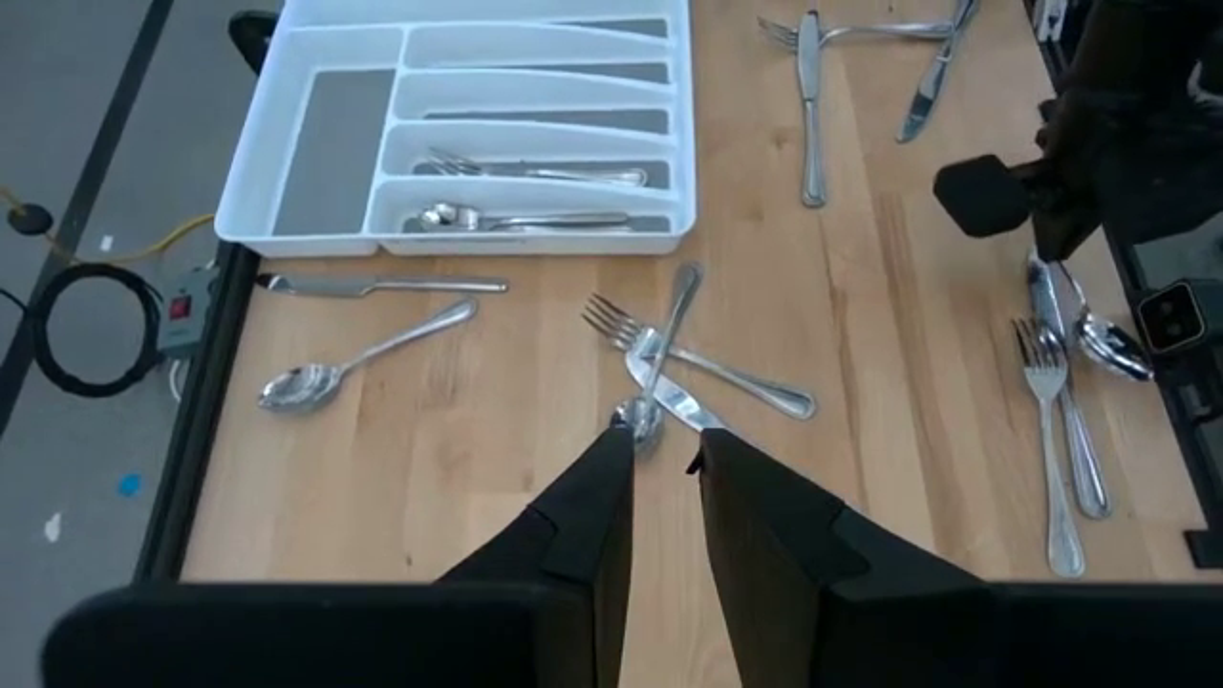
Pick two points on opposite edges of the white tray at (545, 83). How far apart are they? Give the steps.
Actual size ≈ 39.1 cm
Edges: (243, 129), (692, 129)
Size in the image = 692 − 243 = 449 px
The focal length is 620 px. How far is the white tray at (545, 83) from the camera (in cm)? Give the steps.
Depth = focal length × actual size / size in the image = 620 × 39.1 / 449 = 54.0 cm
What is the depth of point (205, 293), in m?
0.796
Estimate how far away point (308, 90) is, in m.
0.600
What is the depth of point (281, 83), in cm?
57.2
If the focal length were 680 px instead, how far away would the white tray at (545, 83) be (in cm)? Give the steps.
Depth = focal length × actual size / size in the image = 680 × 39.1 / 449 = 59.2 cm
